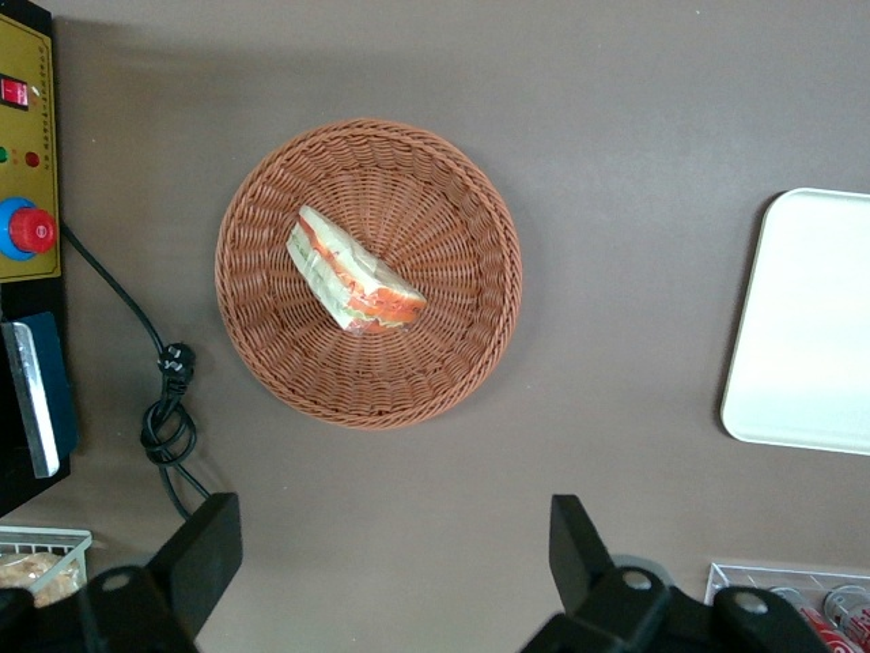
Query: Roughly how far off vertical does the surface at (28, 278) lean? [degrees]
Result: 6
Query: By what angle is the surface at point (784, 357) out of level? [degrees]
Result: 1
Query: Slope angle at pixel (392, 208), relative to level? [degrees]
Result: 3
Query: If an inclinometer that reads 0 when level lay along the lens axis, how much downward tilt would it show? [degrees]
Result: 79
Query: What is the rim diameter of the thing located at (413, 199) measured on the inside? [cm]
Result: 27.2
